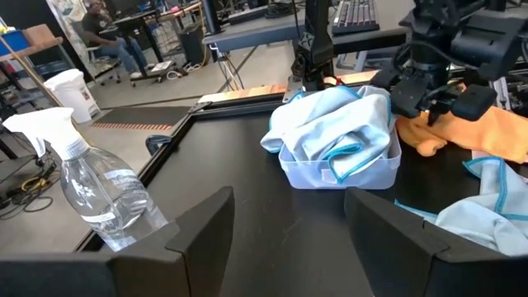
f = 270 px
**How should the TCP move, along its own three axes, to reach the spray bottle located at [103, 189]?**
Left by 8.7 in / down by 4.3 in / forward by 8.2 in.

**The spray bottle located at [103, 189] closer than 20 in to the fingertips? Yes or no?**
Yes.

